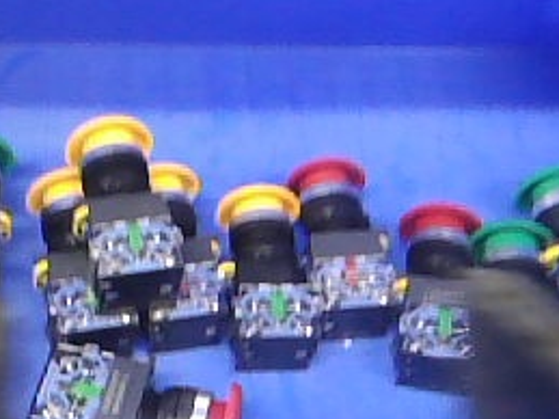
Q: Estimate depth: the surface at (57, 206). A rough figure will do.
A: 46 centimeters
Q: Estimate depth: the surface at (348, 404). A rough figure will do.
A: 45 centimeters
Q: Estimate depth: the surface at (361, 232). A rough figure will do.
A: 47 centimeters
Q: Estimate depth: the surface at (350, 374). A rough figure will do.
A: 46 centimeters
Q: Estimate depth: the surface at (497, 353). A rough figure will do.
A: 11 centimeters
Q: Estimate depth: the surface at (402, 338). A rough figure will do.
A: 45 centimeters
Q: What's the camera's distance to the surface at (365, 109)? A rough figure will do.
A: 55 centimeters
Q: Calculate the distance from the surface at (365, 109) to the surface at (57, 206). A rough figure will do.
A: 18 centimeters
